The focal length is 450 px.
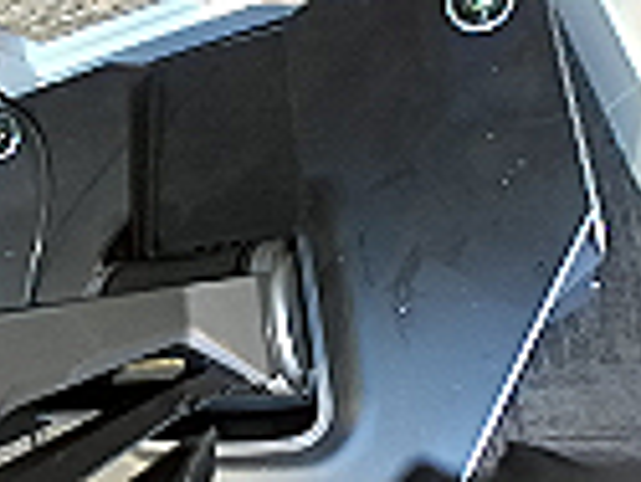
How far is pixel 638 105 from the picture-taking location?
491 mm

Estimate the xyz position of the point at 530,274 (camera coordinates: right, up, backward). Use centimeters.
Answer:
(16.4, -2.6, -36.6)

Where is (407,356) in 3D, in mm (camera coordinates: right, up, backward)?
(71, -95, -376)

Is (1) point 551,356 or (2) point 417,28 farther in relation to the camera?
(1) point 551,356

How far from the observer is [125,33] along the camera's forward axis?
698 mm

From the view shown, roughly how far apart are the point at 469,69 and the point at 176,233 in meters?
0.321

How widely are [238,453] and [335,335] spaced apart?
13.2cm

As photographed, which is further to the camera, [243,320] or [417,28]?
[417,28]

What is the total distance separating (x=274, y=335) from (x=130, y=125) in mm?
307

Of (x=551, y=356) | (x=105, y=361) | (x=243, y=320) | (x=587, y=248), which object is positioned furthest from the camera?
(x=551, y=356)

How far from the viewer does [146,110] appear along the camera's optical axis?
500mm

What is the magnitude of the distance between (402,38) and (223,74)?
20.3 cm

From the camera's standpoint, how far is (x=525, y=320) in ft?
1.188

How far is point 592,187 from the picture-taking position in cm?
36.5

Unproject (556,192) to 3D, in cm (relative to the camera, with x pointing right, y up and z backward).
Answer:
(18.5, 3.8, -37.1)

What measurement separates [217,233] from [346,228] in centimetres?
14.0

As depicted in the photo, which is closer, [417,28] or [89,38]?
[417,28]

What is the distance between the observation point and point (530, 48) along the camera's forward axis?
0.387 meters

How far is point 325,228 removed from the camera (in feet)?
1.331

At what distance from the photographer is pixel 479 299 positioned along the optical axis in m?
0.371

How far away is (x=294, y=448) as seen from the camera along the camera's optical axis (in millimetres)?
367

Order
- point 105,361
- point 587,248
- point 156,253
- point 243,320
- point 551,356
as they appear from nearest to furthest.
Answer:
point 105,361, point 243,320, point 587,248, point 156,253, point 551,356

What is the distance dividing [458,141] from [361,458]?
0.279 m
